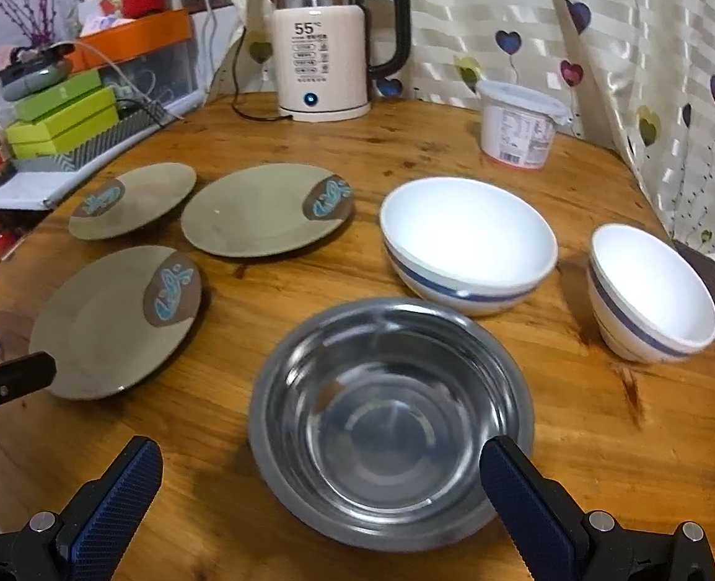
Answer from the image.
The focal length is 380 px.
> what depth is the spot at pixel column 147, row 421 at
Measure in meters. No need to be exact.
about 0.19 m
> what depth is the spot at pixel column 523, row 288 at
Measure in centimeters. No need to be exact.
about 19 cm
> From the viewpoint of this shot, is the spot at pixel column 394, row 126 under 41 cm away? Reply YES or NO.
NO
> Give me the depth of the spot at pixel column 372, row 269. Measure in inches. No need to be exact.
about 11 in
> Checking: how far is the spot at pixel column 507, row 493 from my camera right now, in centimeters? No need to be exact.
about 8 cm
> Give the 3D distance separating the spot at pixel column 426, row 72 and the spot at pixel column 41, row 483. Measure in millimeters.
about 738 mm
